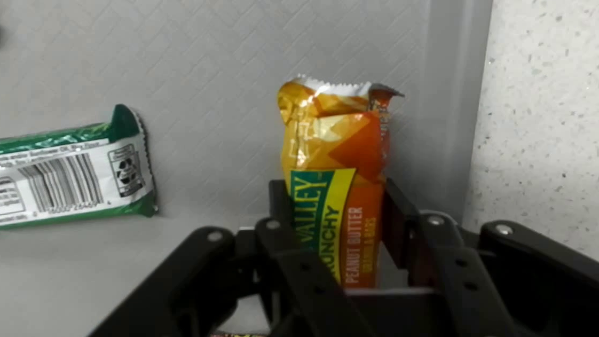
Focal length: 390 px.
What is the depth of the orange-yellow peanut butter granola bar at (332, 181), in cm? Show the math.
Physical size ≈ 3.8 cm
Endpoints: (283, 174), (384, 189)
Size in pixels = √((384 - 283)² + (189 - 174)²) = 102 px
Depth = focal length × physical size / size in pixels = 390 × 3.8 / 102 = 14.5 cm
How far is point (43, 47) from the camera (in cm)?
18.4
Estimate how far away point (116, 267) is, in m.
0.21
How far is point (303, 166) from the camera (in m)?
0.14
